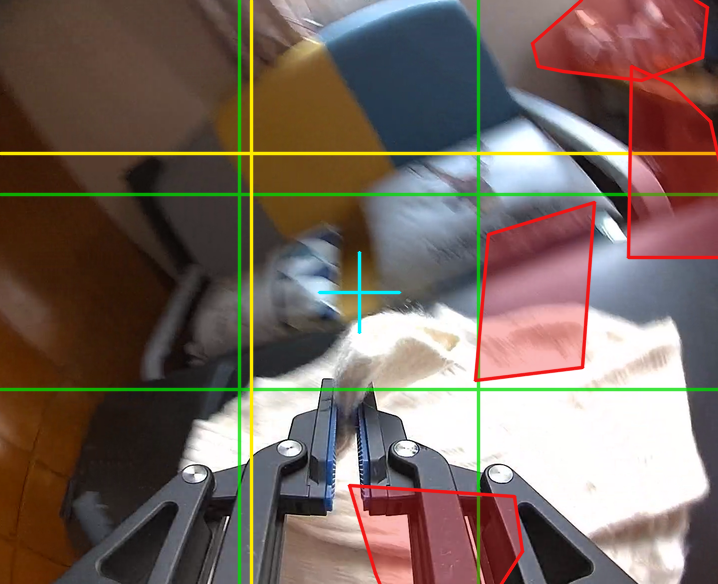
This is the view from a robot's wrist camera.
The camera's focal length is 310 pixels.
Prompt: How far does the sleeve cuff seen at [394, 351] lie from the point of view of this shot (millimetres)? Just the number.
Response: 108

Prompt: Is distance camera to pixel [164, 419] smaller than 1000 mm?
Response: yes

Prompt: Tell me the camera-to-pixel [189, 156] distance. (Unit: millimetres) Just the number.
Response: 760

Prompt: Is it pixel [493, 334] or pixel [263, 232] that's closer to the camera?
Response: pixel [493, 334]

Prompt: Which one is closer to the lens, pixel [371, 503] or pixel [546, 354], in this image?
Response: pixel [371, 503]

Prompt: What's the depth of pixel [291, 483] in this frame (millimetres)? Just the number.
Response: 65

